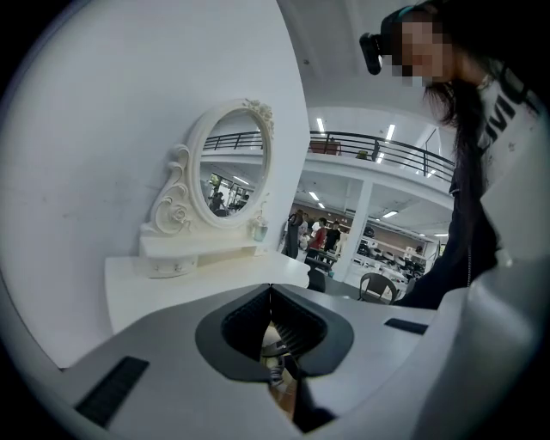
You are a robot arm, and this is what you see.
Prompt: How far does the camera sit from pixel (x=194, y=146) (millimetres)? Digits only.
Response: 373

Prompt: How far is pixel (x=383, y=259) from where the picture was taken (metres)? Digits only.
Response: 2.361

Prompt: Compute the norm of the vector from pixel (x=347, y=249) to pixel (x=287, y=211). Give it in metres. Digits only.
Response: 1.989

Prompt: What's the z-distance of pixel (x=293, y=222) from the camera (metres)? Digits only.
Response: 1.372

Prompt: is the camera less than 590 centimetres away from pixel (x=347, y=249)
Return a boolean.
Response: True

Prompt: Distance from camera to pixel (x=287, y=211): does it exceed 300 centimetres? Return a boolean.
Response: False

